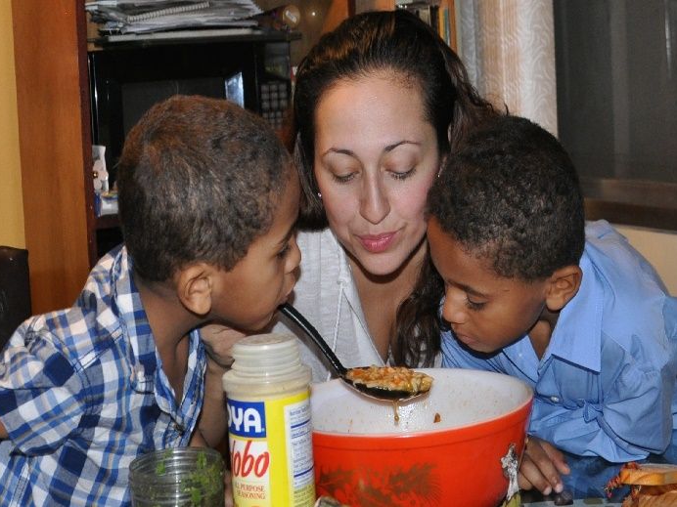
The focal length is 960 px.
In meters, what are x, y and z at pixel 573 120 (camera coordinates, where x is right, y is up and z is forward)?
(0.69, 0.39, 2.82)

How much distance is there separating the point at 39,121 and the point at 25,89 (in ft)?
0.36

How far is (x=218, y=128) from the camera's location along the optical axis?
1.04m

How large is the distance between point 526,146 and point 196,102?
16.0 inches

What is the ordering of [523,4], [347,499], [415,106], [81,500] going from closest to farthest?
[347,499] → [81,500] → [415,106] → [523,4]

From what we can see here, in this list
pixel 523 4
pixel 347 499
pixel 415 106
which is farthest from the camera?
pixel 523 4

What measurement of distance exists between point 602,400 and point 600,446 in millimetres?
125

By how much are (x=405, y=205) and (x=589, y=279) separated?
0.28 metres

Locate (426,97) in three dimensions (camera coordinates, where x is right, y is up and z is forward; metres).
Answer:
(0.13, 0.24, 1.46)

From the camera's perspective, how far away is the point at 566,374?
4.14 ft

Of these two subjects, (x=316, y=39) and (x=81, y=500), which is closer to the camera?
(x=81, y=500)

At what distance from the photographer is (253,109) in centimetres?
234

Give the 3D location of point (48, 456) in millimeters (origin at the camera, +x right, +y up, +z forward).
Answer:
(-321, -225, 1066)

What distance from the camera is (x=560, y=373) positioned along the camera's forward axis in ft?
4.15

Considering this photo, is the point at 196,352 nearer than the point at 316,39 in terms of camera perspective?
Yes

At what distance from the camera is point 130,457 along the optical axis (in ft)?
3.59

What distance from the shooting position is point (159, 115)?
1057mm

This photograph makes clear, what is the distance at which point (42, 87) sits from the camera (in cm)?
212

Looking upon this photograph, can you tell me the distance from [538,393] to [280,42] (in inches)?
52.1

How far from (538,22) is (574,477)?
4.60 feet

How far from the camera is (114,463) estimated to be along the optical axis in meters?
1.09

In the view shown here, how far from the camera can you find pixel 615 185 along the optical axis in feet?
8.58

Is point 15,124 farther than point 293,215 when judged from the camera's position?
Yes
